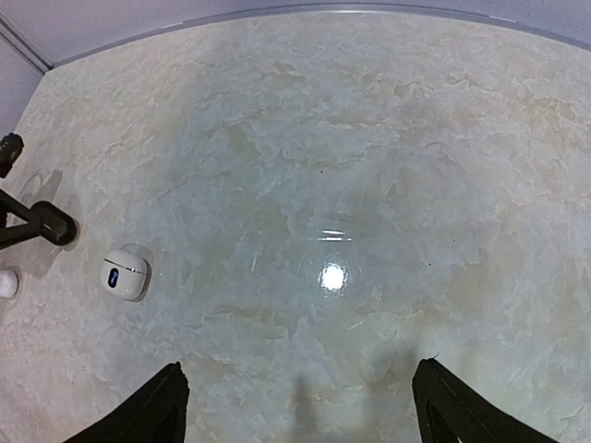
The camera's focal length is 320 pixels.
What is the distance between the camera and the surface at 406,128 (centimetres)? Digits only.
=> 27.9
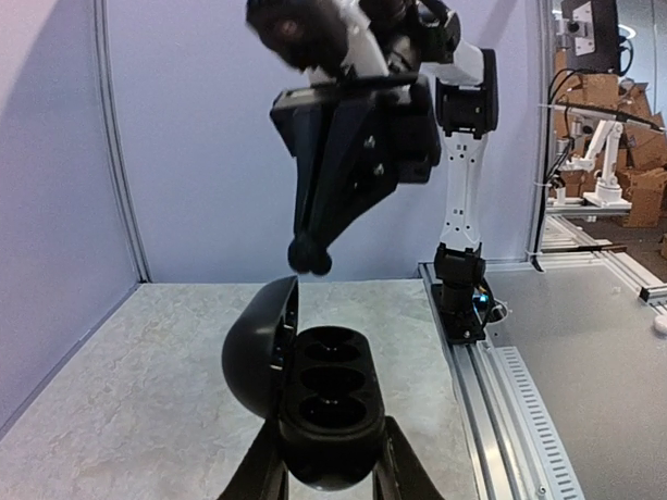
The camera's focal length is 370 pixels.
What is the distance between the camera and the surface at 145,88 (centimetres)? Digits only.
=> 75.0
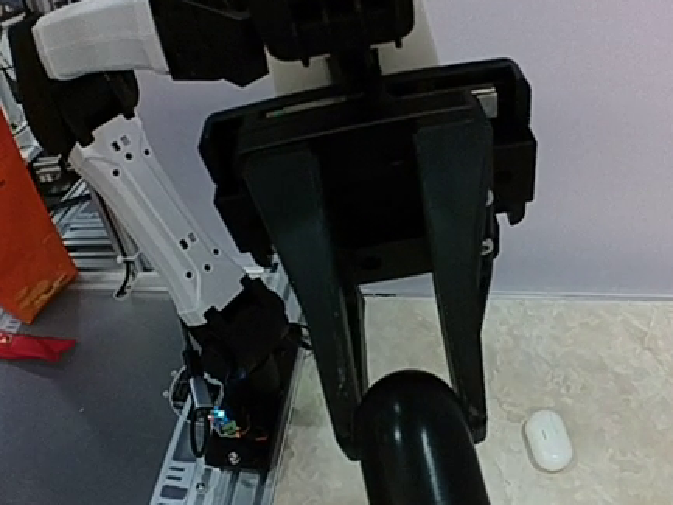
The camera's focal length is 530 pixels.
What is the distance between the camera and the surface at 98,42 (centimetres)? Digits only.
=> 31.6
